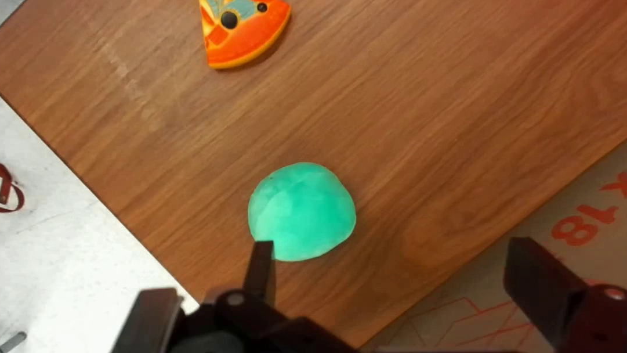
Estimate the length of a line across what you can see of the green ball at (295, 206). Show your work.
True size ≈ 5.9 cm
Opposite edges: (272, 173), (326, 251)
Apparent size = sqrt((326 - 272)^2 + (251 - 173)^2) = 95 px
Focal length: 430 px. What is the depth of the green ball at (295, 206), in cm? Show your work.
Distance from the camera = focal length * true size / apparent size = 430 * 5.9 / 95 = 26.7 cm
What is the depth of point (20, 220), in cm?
102.0
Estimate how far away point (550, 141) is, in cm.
30.3
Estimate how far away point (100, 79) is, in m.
0.292
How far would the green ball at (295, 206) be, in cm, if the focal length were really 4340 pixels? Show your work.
Distance from the camera = focal length * true size / apparent size = 4340 * 5.9 / 95 = 269.5 cm
